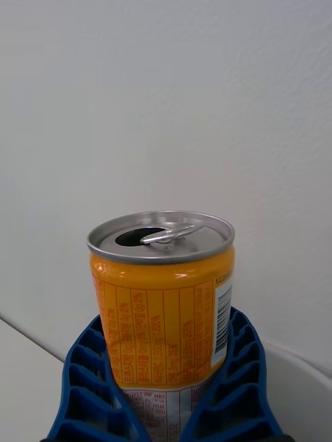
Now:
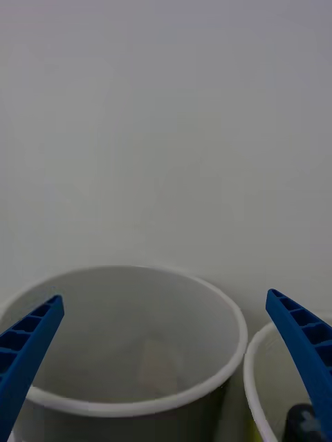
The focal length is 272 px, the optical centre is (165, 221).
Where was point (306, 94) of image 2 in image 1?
out of view
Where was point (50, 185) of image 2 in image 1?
[64, 195]
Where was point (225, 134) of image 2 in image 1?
out of view
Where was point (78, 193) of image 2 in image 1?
[104, 208]
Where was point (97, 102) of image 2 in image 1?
[108, 56]
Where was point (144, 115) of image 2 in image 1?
[200, 76]
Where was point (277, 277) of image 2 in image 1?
out of view
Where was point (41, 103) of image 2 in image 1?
[21, 66]
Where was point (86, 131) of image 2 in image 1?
[98, 112]
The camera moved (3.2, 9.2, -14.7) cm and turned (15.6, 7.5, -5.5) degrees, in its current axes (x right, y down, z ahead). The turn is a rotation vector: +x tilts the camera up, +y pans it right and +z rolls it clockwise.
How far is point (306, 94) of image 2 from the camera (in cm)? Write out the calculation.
Match in image 1: out of view, so can't triangulate
Estimated depth ≈ 27.2 cm
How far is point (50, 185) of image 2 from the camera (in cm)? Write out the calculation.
Match in image 1: (64, 195)
Lens distortion: small
With the camera's turn undone = (64, 195) rotated by (-15.6, -7.5, 5.5) degrees = (20, 258)
Disparity in y = 258 - 185 = 73 px
Pixels from centre = 258 - 221 = 37 px
Depth = (focal length · move down - pixels from centre · move ahead) / disparity = (272 · 9.2 - 37 · (-14.7)) / 73 = (2502.4 - (-543.9)) / 73 = 3046.3 / 73 = 41.7 cm
